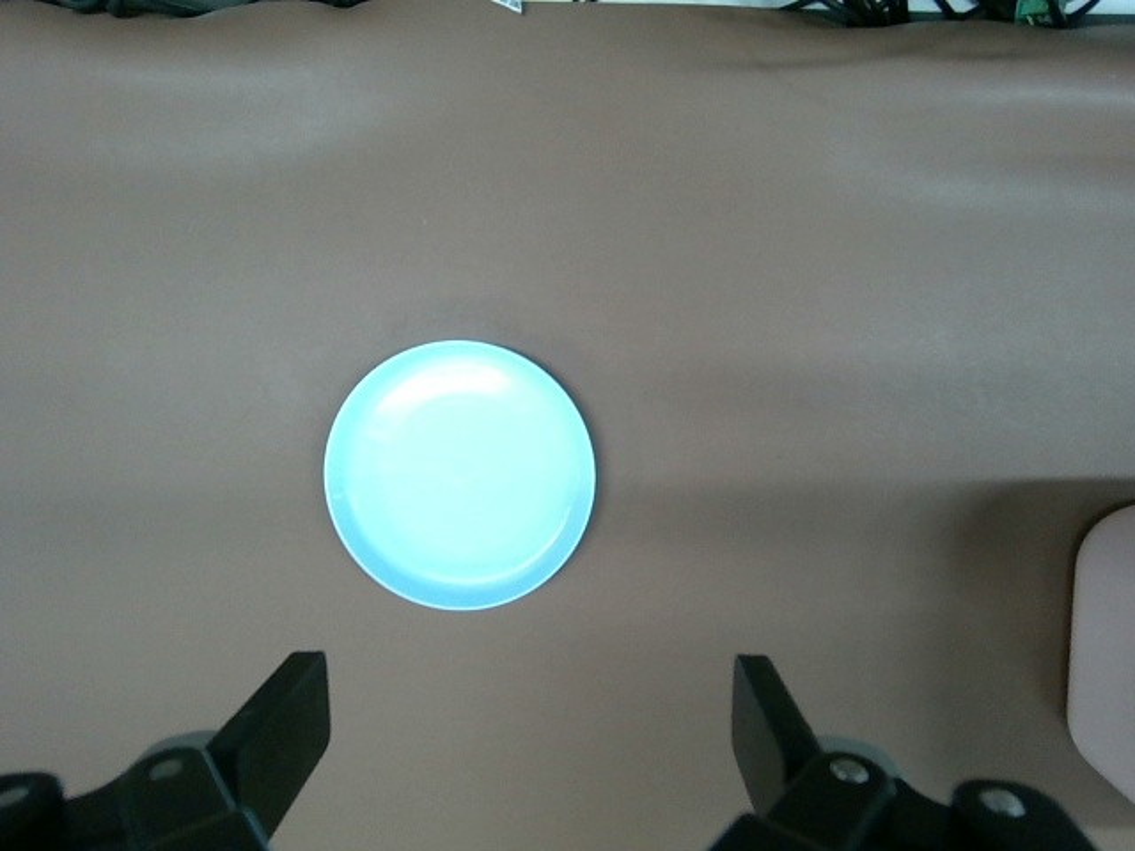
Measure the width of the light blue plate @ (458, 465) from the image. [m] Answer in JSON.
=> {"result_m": 0.184}
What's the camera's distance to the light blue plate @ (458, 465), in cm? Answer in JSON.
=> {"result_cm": 47.6}
